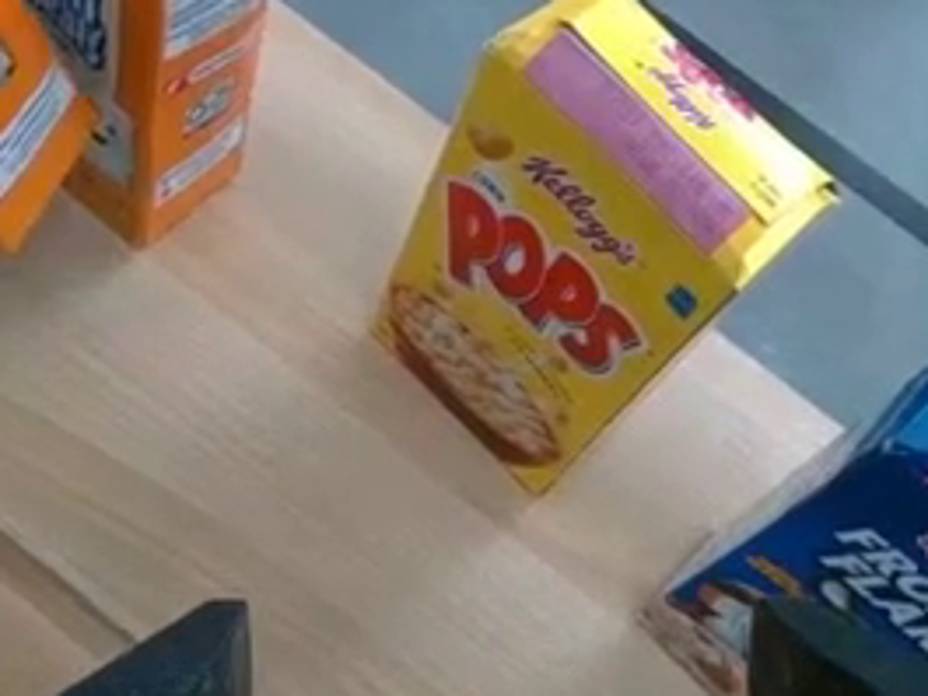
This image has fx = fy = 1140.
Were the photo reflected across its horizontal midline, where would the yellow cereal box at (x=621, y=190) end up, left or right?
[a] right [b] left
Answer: a
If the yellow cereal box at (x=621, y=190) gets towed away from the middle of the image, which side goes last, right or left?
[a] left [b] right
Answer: a
